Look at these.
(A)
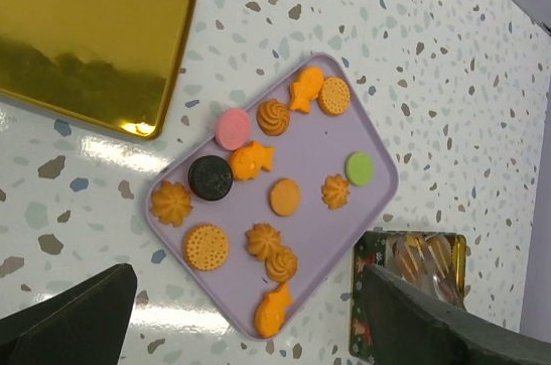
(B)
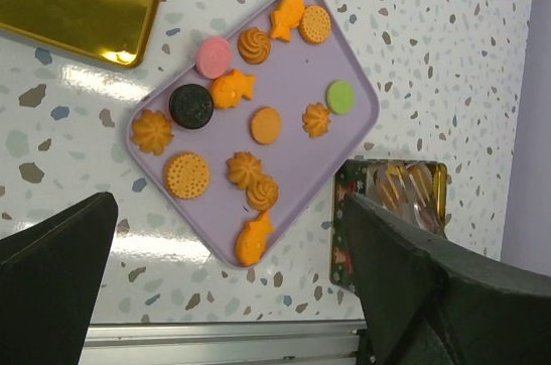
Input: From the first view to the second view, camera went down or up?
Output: down
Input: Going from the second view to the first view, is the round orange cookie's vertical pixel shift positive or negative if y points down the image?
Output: positive
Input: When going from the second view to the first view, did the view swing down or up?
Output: up
